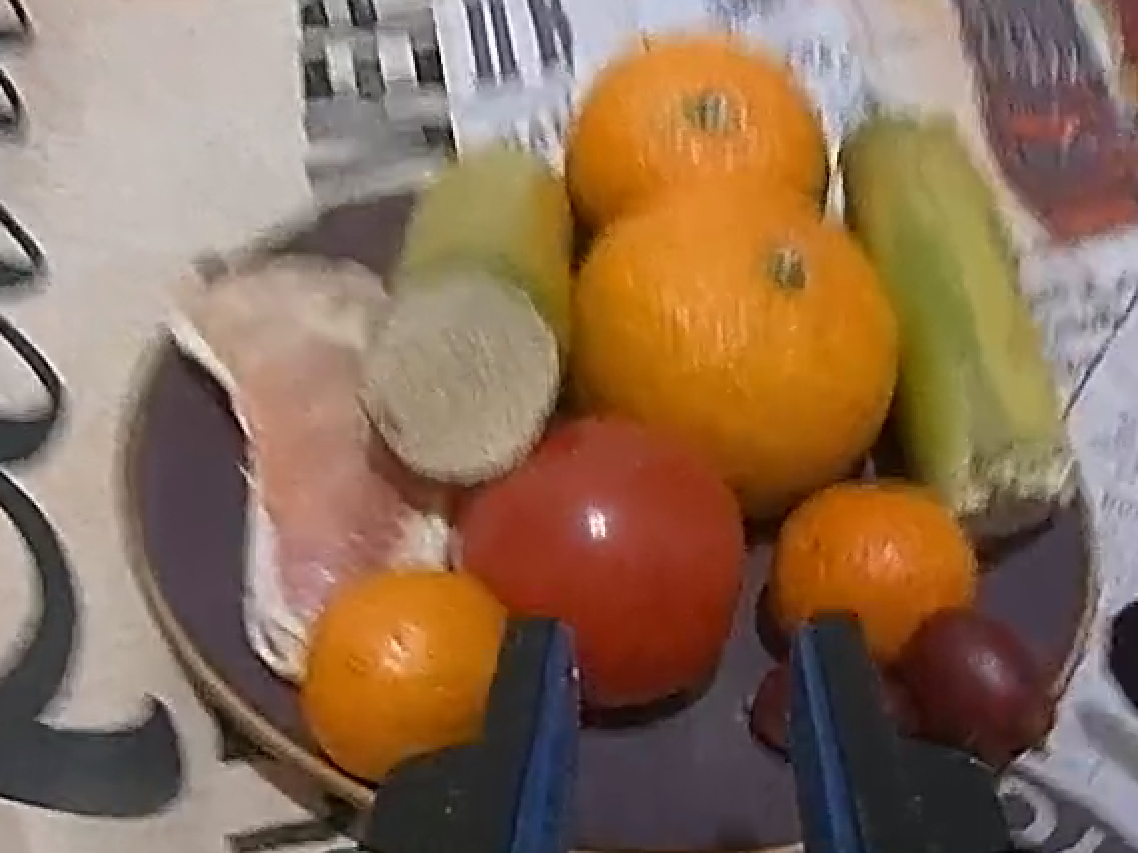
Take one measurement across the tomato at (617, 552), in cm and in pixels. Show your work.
Real size ≈ 4.6 cm
Edge pixels: (531, 458), (719, 663)
Size in the image = √((719 - 531)² + (663 - 458)²) = 278 px
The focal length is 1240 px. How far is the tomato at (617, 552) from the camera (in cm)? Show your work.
Depth = focal length × real size / size in the image = 1240 × 4.6 / 278 = 20.5 cm
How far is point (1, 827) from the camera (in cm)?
17.3
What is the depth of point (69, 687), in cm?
19.3
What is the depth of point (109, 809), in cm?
18.1
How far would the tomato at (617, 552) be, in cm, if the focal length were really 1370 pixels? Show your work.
Depth = focal length × real size / size in the image = 1370 × 4.6 / 278 = 22.7 cm
